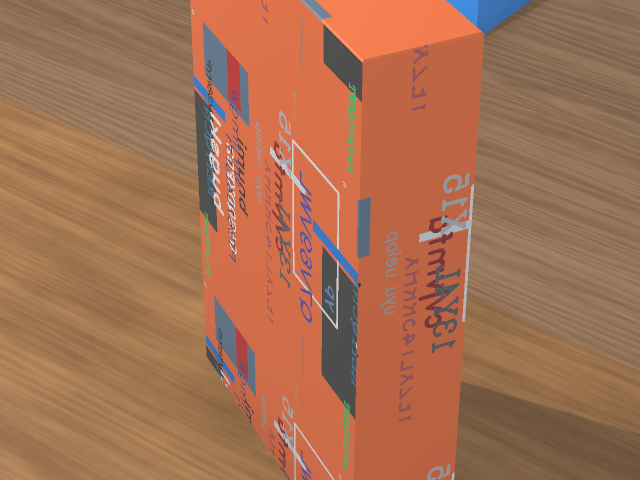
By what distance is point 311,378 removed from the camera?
824 millimetres

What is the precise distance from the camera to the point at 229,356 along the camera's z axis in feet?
3.082

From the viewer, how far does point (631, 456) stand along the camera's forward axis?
91.5cm

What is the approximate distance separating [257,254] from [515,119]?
65.30 inches

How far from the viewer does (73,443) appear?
3.025 feet

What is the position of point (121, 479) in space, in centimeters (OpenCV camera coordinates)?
(-10.5, 12.6, 89.9)

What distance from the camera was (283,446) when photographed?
2.925 feet

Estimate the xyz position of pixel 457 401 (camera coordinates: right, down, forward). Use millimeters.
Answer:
(65, 77, 808)

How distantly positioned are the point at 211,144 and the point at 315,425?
0.155 meters

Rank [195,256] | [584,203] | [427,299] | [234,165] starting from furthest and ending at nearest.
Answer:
[584,203]
[195,256]
[234,165]
[427,299]

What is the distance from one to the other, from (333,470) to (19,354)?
0.792 ft

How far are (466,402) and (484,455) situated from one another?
0.143ft

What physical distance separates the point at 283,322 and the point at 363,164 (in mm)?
161

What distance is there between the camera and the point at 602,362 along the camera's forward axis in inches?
38.54

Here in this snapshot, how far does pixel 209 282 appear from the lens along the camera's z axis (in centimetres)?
93.9

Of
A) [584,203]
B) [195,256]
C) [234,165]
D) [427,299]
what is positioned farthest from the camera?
[584,203]

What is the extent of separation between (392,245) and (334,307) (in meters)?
0.053

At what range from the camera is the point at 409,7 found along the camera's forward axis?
2.327 ft

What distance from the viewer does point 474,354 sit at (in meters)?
0.984

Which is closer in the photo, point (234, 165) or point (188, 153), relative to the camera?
point (234, 165)

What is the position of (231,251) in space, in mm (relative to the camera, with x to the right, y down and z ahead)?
(-46, 6, 888)
